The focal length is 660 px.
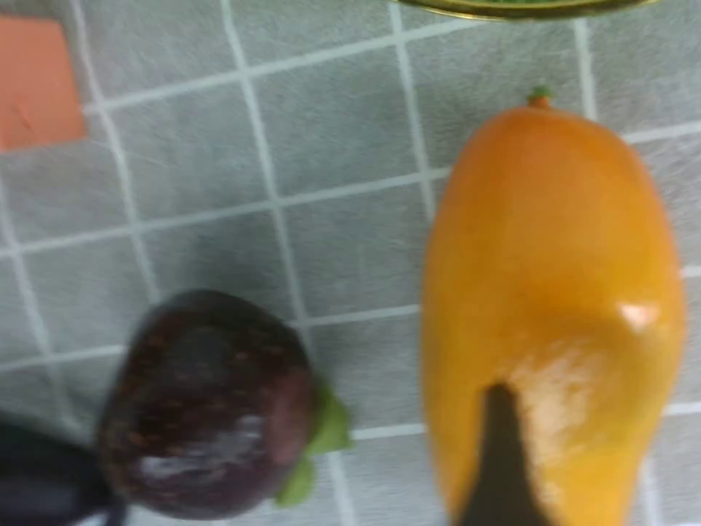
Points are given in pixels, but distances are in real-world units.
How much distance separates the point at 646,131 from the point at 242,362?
0.124m

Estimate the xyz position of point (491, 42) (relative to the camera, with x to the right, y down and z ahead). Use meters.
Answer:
(0.039, -0.061, 0.183)

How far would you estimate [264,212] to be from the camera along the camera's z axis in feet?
0.686

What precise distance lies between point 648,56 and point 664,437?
0.108 metres

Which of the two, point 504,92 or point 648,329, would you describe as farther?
point 504,92

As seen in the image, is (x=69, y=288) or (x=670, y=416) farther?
(x=69, y=288)

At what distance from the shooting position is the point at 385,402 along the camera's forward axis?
211mm

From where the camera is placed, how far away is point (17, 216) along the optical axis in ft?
0.760

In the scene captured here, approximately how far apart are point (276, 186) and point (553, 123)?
9.1cm

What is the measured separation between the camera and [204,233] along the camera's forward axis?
0.216 meters

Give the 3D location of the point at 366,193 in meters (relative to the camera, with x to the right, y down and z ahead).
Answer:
(0.005, -0.021, 0.200)

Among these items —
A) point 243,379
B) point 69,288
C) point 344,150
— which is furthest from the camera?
point 69,288

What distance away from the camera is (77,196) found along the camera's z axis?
0.224 meters

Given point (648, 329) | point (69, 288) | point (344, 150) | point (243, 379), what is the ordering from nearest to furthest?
1. point (648, 329)
2. point (243, 379)
3. point (344, 150)
4. point (69, 288)

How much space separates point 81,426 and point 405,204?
0.476 ft

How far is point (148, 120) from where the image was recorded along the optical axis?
0.212m

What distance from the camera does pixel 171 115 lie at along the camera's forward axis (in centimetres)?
21.0

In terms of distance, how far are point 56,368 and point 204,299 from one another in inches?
3.58

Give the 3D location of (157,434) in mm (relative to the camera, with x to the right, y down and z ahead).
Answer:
(-48, 42, 165)

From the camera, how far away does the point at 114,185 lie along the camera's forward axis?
0.220 metres

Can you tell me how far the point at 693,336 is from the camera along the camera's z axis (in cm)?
18.3

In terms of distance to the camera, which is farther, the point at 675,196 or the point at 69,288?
the point at 69,288
